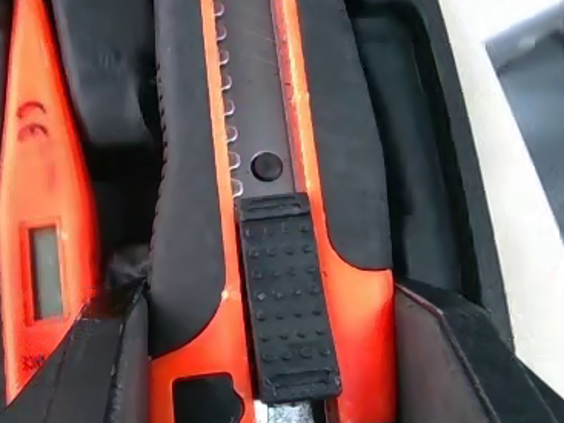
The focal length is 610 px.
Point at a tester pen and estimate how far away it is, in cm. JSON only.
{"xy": [39, 233], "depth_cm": 10.3}
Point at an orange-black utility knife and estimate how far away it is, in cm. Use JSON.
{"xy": [246, 126], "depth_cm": 10.6}
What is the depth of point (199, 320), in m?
0.094
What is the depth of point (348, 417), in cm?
9.0
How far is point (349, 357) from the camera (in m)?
0.092
